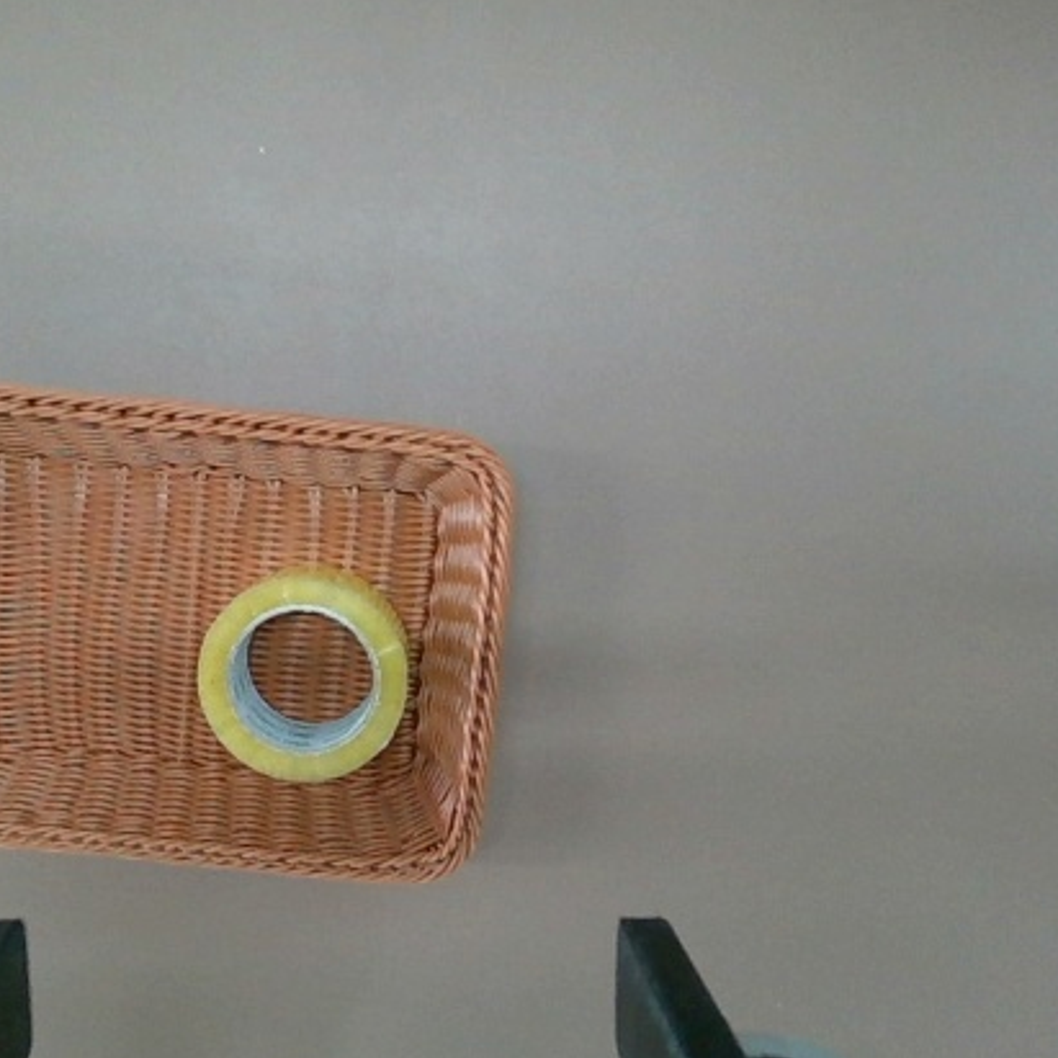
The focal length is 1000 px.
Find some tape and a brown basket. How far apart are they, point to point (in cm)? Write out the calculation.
Tape: at (287, 747), depth ~ 53.3 cm
Brown basket: at (47, 547), depth ~ 56.6 cm
Gap in the image plane ~ 17.6 cm
Depth gap = 56.6 - 53.3 = 3.3 cm
Distance = sqrt(gap in the image plane**2 + depth gap**2) = sqrt(17.6**2 + 3.3**2) = 17.9 cm
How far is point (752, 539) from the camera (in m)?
0.57
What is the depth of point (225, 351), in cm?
55.3
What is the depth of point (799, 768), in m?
0.59
